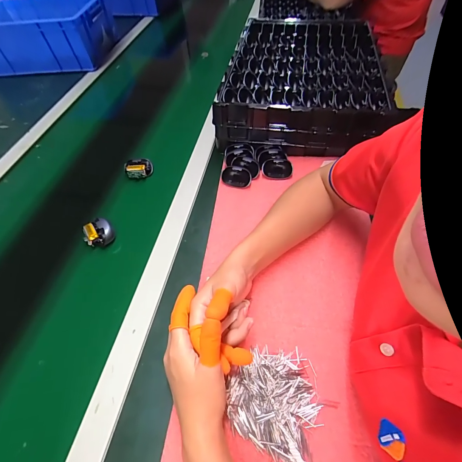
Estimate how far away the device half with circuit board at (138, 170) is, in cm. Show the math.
Endpoints: (124, 169), (153, 169)
True span ≈ 6.1 cm
Span in pixels = 153 - 124 = 29 px
Focal length ≈ 290 px
Distance from the camera = focal length × true span / span in pixels = 290 × 6.1 / 29 = 61.0 cm
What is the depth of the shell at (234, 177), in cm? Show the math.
Endpoints: (221, 177), (251, 177)
True span ≈ 5.9 cm
Span in pixels = 251 - 221 = 30 px
Distance from the camera = focal length × true span / span in pixels = 290 × 5.9 / 30 = 57.0 cm
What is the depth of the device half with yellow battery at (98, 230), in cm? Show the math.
Endpoints: (82, 231), (114, 231)
True span ≈ 5.7 cm
Span in pixels = 114 - 82 = 32 px
Distance from the camera = focal length × true span / span in pixels = 290 × 5.7 / 32 = 51.7 cm
